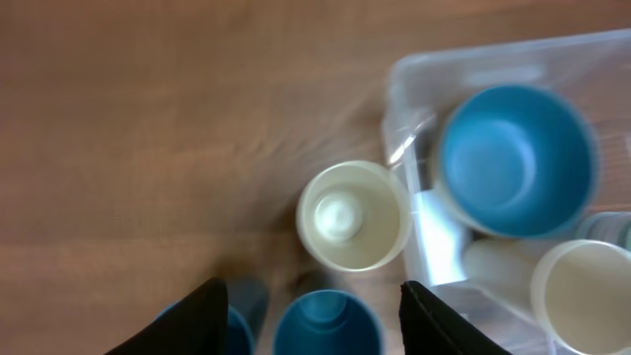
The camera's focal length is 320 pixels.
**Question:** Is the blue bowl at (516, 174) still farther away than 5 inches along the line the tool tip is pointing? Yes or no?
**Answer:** Yes.

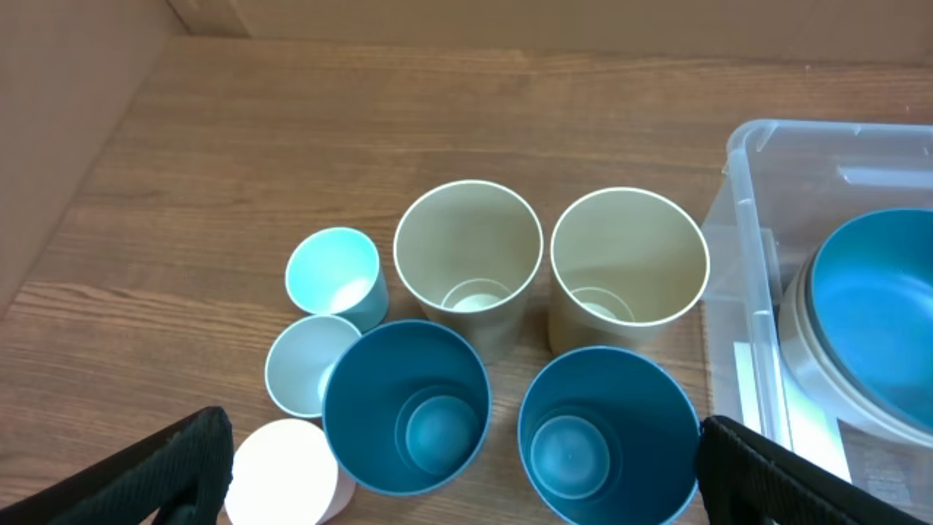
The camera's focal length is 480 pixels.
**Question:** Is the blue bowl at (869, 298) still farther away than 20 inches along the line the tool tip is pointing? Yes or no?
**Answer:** No.

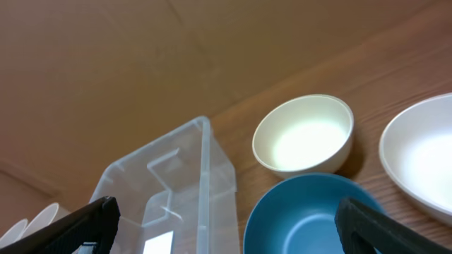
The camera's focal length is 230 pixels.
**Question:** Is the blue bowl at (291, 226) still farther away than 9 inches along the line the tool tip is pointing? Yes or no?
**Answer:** No.

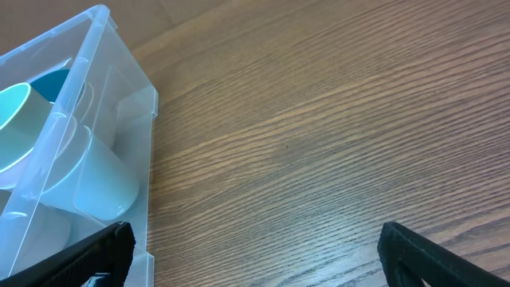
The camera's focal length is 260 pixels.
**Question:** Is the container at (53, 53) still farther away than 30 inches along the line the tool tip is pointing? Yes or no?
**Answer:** No.

